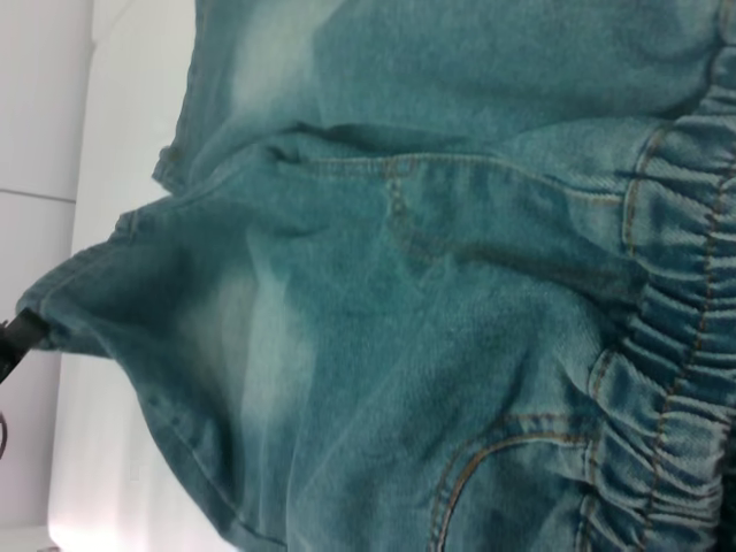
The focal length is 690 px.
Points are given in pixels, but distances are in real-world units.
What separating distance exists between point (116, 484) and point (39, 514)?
1.167ft

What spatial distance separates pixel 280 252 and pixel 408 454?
5.90 inches

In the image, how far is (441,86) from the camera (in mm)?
288

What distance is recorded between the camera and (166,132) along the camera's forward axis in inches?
24.05

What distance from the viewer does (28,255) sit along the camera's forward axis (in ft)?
2.874

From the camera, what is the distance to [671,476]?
0.645ft

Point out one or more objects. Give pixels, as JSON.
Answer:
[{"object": "waist", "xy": [679, 346]}]

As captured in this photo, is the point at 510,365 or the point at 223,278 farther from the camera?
the point at 223,278

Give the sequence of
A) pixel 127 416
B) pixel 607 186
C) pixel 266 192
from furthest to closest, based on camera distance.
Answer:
pixel 127 416 > pixel 266 192 > pixel 607 186

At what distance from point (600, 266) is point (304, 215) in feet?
0.592

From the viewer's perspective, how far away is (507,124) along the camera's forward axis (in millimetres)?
262

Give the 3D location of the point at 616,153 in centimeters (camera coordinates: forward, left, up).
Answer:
(21.7, -7.5, 3.8)

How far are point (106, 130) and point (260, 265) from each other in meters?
0.472

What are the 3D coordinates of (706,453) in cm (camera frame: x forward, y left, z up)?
(18.9, -8.9, -4.8)

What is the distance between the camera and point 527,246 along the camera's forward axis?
0.250 meters

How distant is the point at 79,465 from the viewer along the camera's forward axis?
2.410ft

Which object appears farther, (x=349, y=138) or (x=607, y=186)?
(x=349, y=138)

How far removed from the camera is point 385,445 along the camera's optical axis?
0.282 meters
